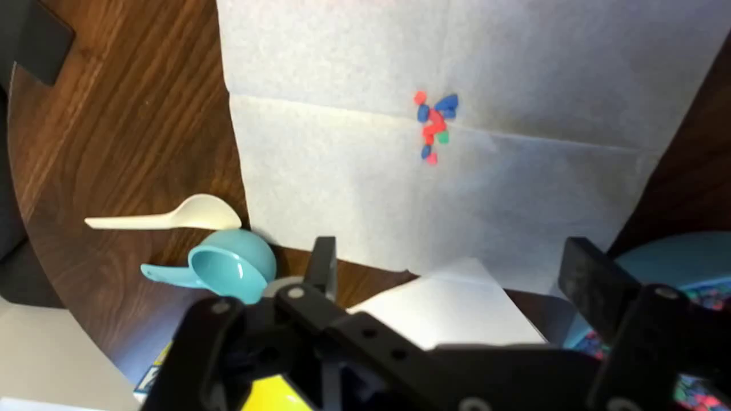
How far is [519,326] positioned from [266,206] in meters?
0.208

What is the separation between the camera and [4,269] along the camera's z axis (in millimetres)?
1299

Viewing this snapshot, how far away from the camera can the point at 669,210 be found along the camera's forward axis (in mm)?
238

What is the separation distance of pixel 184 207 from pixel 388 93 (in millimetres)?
168

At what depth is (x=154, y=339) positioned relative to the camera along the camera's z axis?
0.434 metres

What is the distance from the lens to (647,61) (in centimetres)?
19.6

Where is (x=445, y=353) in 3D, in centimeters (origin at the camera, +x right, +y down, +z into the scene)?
(1.7, 3.2, 9.2)

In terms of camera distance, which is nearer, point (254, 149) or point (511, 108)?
point (511, 108)

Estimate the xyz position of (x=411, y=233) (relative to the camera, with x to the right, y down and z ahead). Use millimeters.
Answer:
(29, 18, 282)

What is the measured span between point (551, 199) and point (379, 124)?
11.1 cm

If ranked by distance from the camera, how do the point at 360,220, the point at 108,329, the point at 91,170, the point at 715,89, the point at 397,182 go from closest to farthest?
the point at 715,89
the point at 397,182
the point at 360,220
the point at 91,170
the point at 108,329

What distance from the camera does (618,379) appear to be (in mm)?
75

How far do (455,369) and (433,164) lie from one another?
7.00 inches

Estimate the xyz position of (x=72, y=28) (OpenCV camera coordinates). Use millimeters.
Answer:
(-171, -103, 242)

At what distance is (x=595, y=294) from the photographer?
0.136m

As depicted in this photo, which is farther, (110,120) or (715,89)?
(110,120)

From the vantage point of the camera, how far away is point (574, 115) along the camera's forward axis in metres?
0.217

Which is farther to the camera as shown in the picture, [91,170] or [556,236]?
[91,170]

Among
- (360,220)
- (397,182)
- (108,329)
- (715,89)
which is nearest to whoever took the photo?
(715,89)

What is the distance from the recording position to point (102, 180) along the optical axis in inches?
12.22

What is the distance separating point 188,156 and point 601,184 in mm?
256

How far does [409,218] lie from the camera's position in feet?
0.902

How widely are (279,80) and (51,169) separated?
8.22 inches
